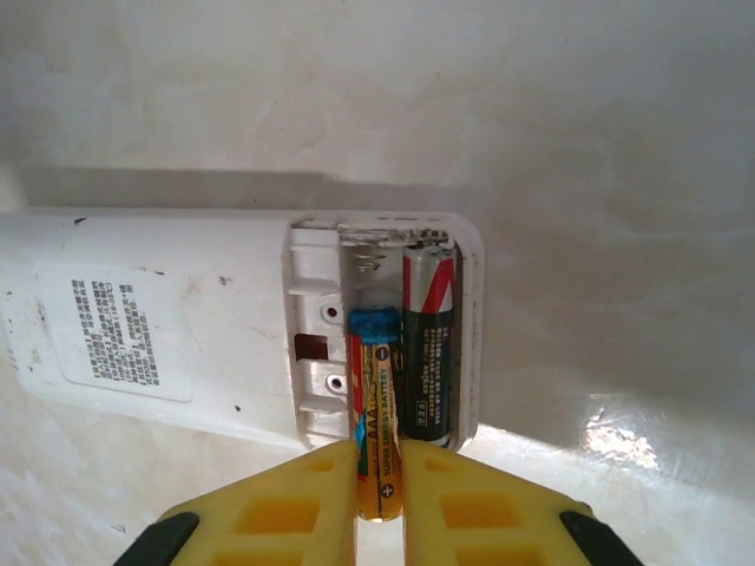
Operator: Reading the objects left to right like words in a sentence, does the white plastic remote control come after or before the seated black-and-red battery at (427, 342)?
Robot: Before.
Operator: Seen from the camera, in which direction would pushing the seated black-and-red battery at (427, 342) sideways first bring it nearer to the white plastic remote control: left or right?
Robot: Left.
